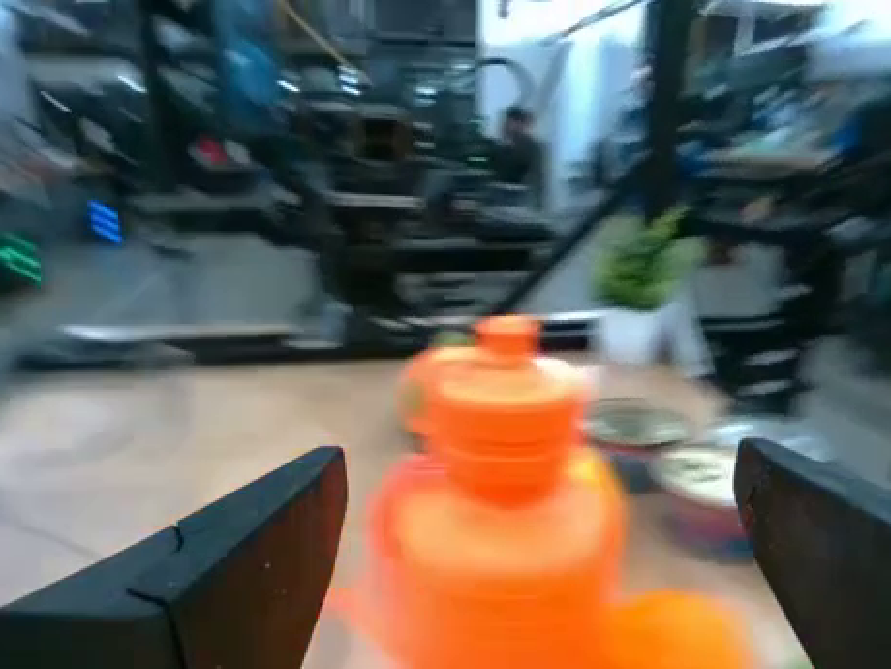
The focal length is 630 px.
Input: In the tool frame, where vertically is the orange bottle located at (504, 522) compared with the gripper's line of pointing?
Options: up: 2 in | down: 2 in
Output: down: 2 in
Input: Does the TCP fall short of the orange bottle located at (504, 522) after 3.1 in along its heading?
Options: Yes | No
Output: No
